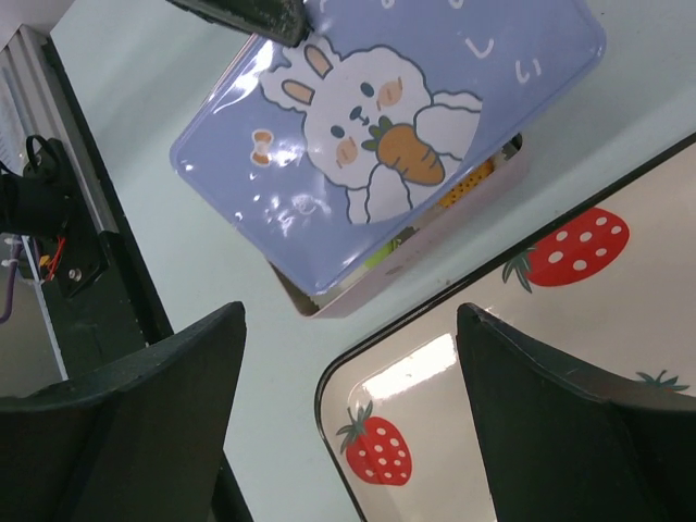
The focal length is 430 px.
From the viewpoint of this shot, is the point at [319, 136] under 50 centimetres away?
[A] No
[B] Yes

B

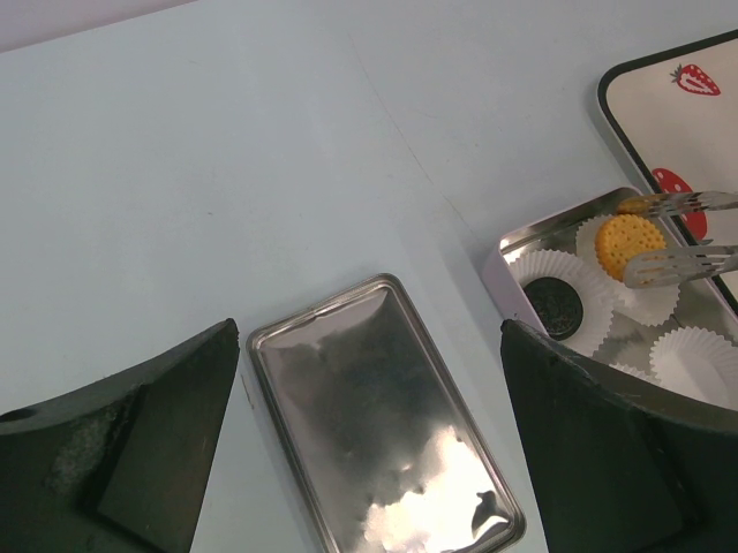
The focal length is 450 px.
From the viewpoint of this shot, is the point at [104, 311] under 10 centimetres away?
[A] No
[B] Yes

A

